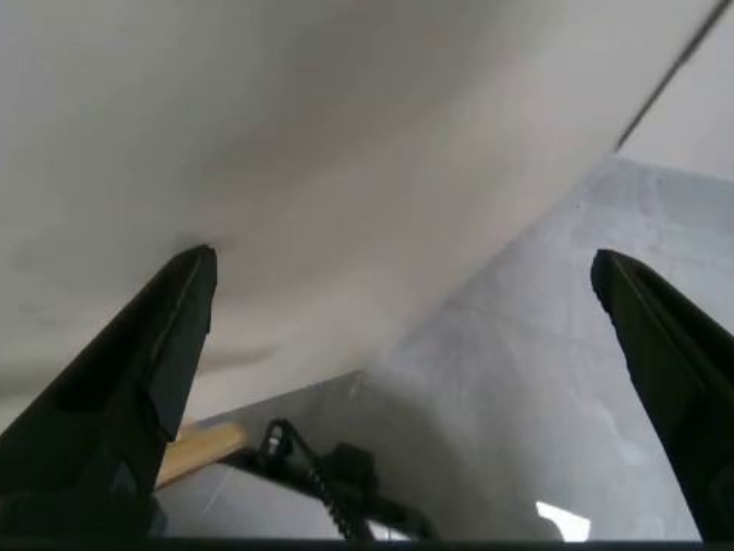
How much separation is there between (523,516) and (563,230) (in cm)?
39.3

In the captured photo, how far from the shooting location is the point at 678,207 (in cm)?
67.6

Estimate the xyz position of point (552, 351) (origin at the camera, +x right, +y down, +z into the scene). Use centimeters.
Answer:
(25.4, 10.3, 68.4)

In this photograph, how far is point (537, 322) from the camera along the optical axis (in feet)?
2.274

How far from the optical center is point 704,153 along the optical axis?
52.9cm

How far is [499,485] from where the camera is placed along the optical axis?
2.226 ft

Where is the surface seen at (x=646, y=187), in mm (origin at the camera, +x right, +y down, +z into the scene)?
(387, -122, 688)

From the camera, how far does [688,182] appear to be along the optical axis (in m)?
0.681

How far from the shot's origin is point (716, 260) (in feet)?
2.153

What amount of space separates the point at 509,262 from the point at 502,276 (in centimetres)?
2.3

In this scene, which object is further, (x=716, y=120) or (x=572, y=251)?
(x=572, y=251)

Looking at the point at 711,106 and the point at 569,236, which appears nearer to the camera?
the point at 711,106

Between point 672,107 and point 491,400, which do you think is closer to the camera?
point 672,107

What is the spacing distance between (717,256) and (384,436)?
51.4 cm

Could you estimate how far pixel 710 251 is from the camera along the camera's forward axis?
2.162 feet

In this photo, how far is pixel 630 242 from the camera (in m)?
0.681

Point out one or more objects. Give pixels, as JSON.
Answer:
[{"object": "door", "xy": [266, 153]}]

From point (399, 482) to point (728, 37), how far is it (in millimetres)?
622
